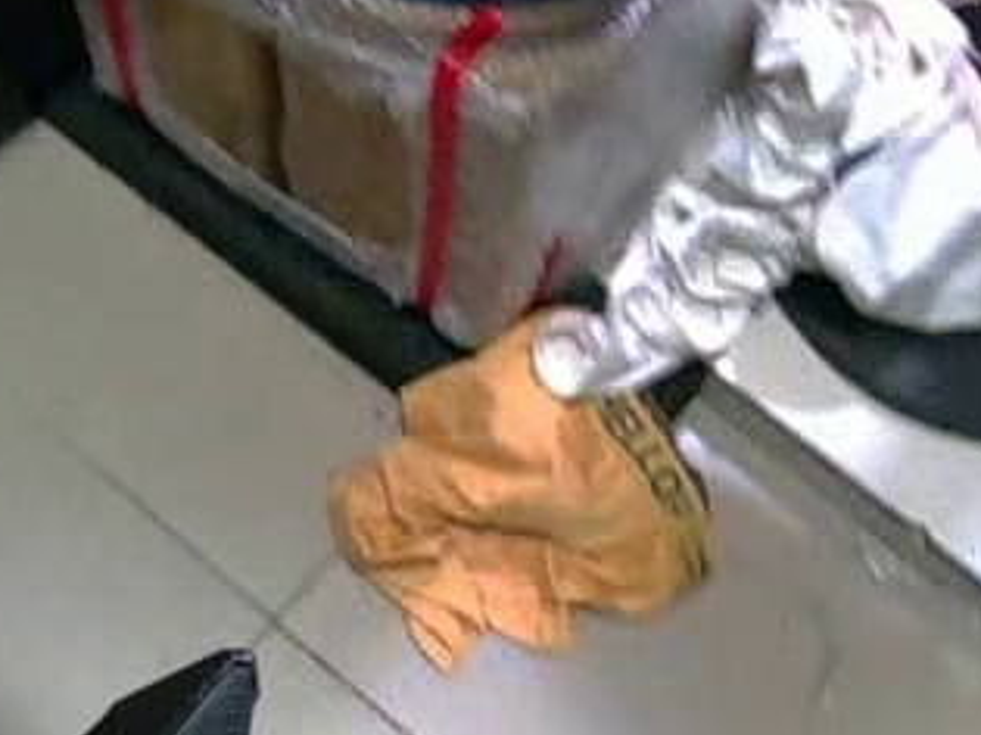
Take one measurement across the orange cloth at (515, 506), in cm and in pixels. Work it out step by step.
Physical span ≈ 19.8 cm
Opposite edges: (374, 584), (666, 424)
Apparent span = sqrt((666 - 374)^2 + (584 - 424)^2) = 333 px
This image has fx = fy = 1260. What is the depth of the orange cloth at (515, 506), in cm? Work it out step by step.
Distance from the camera = focal length * physical span / apparent span = 1260 * 19.8 / 333 = 74.9 cm
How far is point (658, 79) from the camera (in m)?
0.656
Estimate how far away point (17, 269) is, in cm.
79.6
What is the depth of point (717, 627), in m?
0.773
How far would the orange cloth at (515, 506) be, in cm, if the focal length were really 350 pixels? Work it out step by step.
Distance from the camera = focal length * physical span / apparent span = 350 * 19.8 / 333 = 20.8 cm
